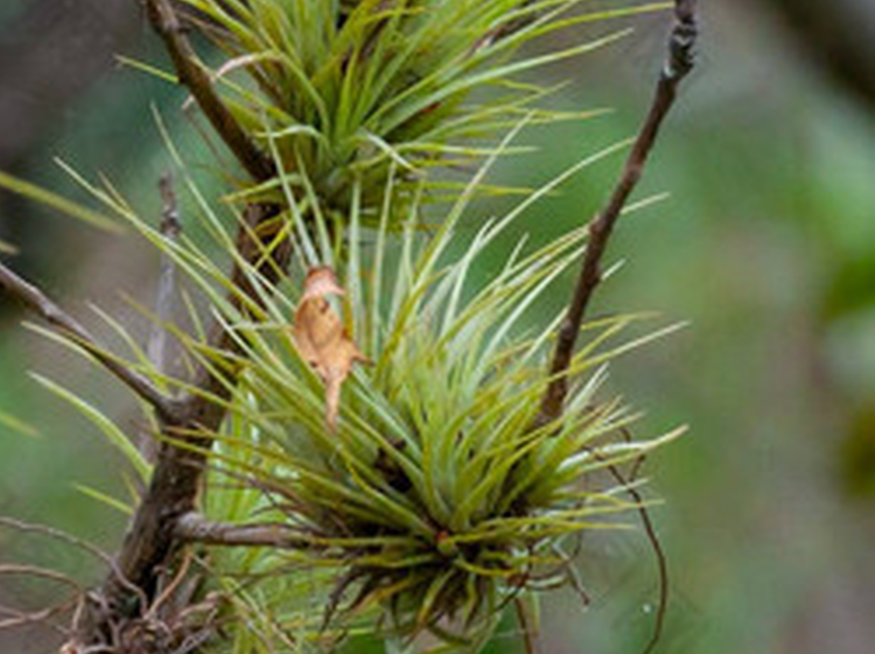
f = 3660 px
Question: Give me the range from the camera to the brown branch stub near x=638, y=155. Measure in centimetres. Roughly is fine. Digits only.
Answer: 57

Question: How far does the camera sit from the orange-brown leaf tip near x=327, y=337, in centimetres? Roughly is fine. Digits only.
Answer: 60

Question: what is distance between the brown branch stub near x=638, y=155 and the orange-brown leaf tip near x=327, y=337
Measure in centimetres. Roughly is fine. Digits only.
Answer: 6

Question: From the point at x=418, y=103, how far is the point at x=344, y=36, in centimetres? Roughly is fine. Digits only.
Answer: 2

